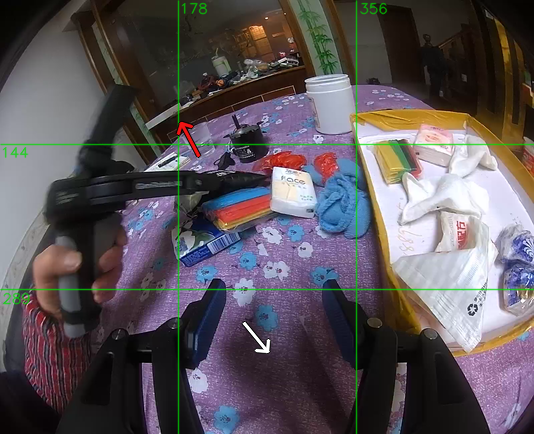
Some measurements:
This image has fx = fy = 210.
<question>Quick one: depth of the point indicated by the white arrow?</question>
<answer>13.4 centimeters</answer>
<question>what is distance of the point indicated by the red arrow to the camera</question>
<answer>122.9 centimeters</answer>
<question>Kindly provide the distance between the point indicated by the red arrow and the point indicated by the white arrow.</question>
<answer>153.6 centimeters</answer>
